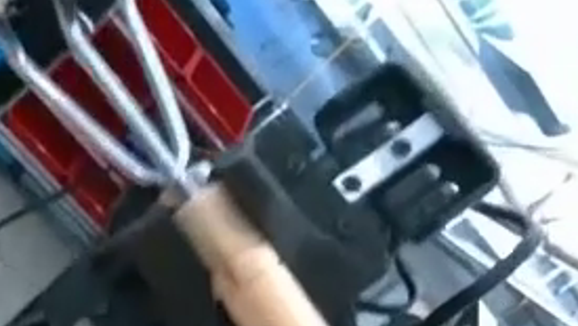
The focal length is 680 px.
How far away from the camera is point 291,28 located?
200.15 inches

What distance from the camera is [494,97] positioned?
4.761m

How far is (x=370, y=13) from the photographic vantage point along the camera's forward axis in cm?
511.7

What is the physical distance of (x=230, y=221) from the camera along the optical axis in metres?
0.161

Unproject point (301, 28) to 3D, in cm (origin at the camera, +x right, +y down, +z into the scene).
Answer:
(5.7, -94.3, 510.8)

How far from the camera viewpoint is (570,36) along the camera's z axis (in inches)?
156.44

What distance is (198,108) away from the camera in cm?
466.9

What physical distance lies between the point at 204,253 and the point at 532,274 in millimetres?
5283

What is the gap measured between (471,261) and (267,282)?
6274mm

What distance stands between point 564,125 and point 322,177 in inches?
177.86

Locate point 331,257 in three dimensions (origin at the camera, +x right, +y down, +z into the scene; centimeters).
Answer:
(1.2, 2.8, 20.4)

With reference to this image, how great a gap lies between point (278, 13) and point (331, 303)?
497.1cm

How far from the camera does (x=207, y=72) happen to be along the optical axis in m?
4.681

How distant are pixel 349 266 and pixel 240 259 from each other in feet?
0.187

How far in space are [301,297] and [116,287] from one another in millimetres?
61

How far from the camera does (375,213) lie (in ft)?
0.769

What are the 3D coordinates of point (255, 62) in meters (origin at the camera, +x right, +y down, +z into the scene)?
(-0.261, -0.703, 4.978)

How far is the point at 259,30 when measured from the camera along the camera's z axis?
499.8cm
